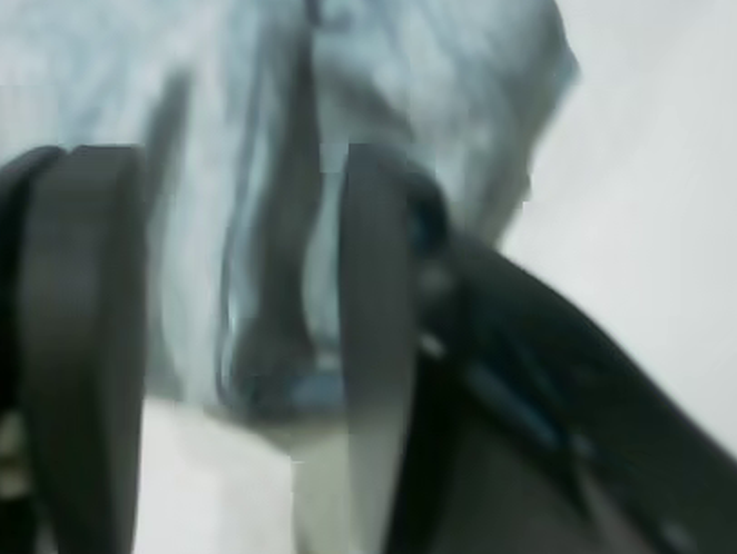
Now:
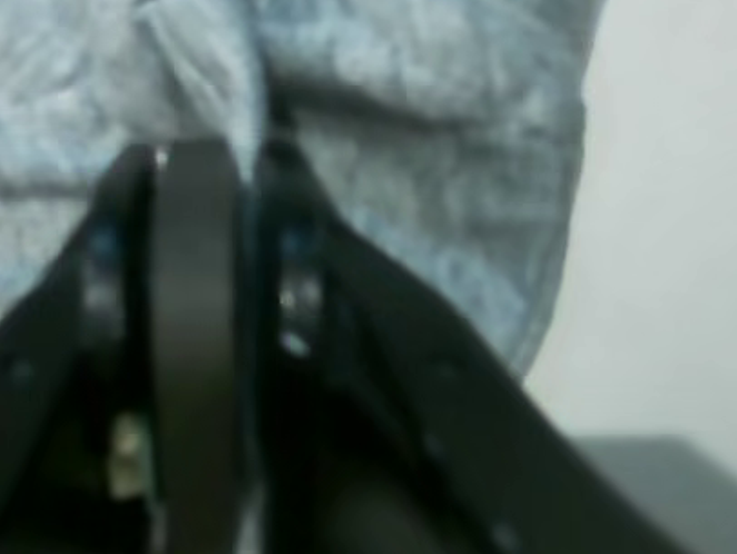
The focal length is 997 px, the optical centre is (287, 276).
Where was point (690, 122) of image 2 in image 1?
out of view
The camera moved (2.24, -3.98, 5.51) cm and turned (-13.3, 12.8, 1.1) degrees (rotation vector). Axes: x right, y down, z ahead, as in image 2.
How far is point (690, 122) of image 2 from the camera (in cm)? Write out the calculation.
In image 1: out of view, so can't triangulate
Depth ≈ 11.7 cm
